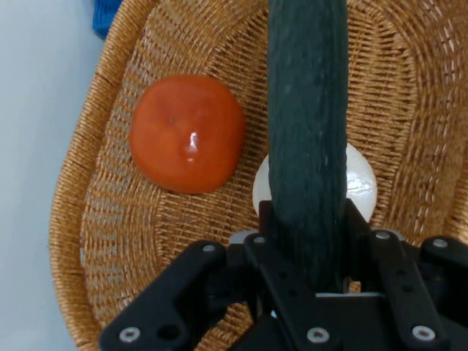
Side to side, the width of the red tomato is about 3.2 inches.
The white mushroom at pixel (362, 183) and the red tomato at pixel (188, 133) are 4.6 inches apart.
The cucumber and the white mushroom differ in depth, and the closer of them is the cucumber.
